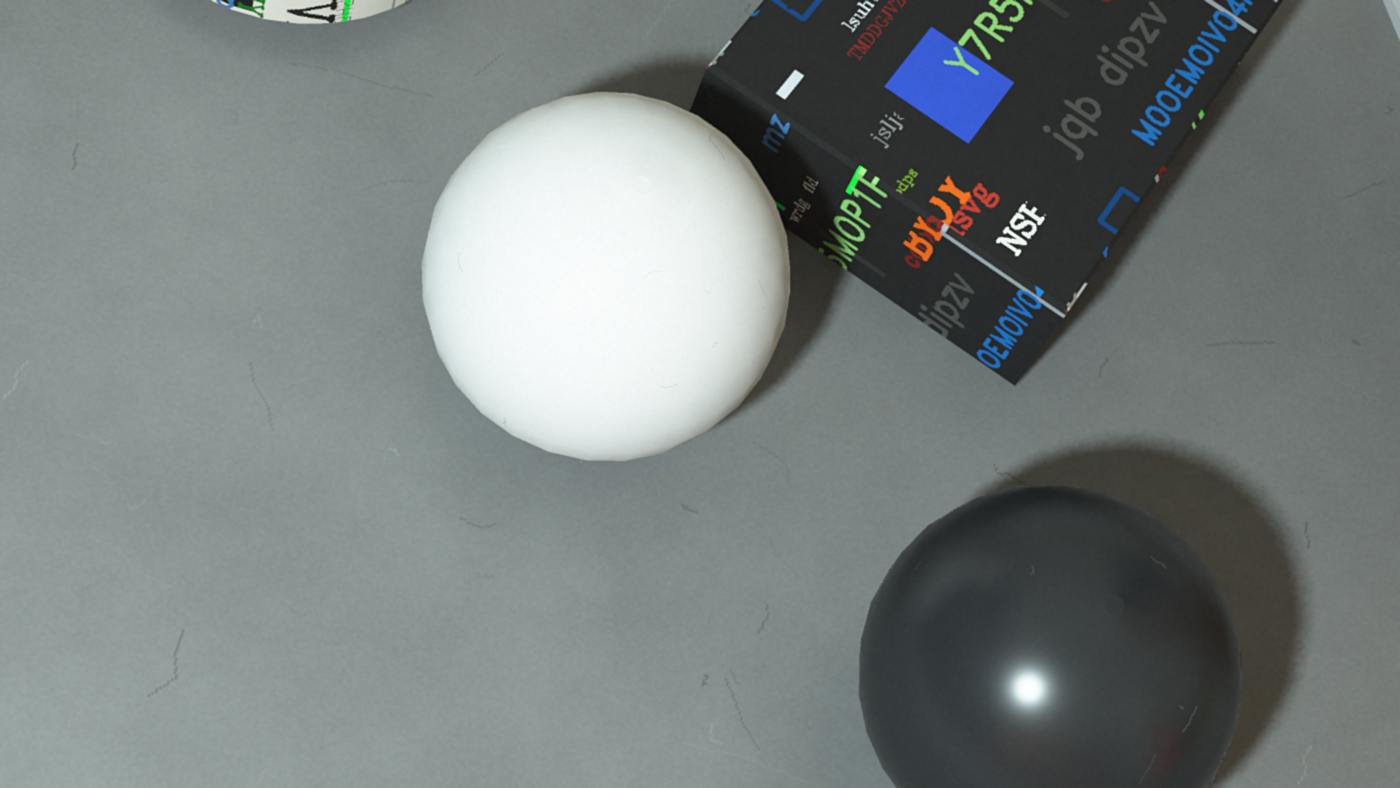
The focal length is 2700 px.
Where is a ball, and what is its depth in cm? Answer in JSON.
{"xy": [606, 276], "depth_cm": 38.9}
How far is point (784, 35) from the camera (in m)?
0.445
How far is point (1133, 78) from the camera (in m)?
0.456
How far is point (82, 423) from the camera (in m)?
0.419
